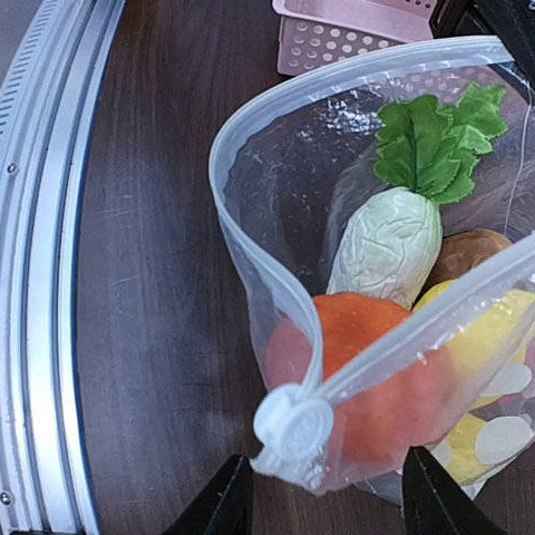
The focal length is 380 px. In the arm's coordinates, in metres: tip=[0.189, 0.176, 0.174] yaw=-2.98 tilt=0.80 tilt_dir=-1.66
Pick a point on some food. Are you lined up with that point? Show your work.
Food: at (434, 144)
Spot straight below the gripper: (269, 425)
Offset right in the image ≈ 0.054 m
Offset up in the image ≈ 0.122 m
Image right, in the arm's axes = (cos(yaw), sin(yaw)) = (cos(-2.98), sin(-2.98)) = (-0.987, -0.161)
Image up, in the arm's axes = (-sin(yaw), cos(yaw)) = (0.161, -0.987)
Move = offset right × image right + offset up × image up = 0.054 × (-0.987, -0.161) + 0.122 × (0.161, -0.987) = (-0.034, -0.129) m
New position = tip + move = (0.189, 0.176) + (-0.034, -0.129) = (0.155, 0.047) m
Distance to move = √((-0.034)² + (-0.129)²) = 0.133 m
Lined up (within 0.02 m)? 0.133 ≥ 0.02, so no
